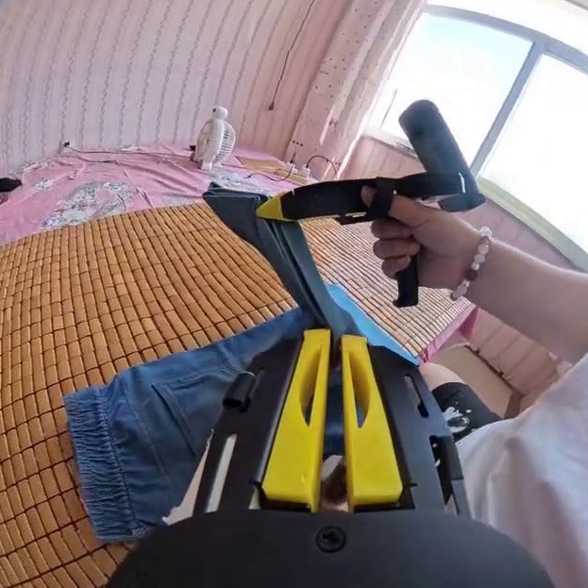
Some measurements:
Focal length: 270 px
Operator: Okay, the point at (353,147) versus the point at (186,186): which one's closer to the camera? Answer in JSON.
Robot: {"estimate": "point at (186,186)"}
Operator: What's the camera's distance to the point at (268,109), in cm? No need to be exact. Answer in JSON.
Robot: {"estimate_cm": 165}
Operator: Who's closer to the camera, the point at (370,481) or the point at (520,131)? Answer in JSON.
Robot: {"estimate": "point at (370,481)"}
Operator: The point at (166,357) or the point at (485,116), which one's closer? Answer in JSON.
Robot: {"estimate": "point at (166,357)"}
Operator: Estimate how far the point at (520,131) lies from the point at (370,481) in the physical scene. Use cm. No need to be exact. Answer in JSON.
Robot: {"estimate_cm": 176}
Operator: Any idea how far the point at (166,357) is from the point at (268,109), in cm? No need to be exact. Answer in JSON.
Robot: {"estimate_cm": 189}
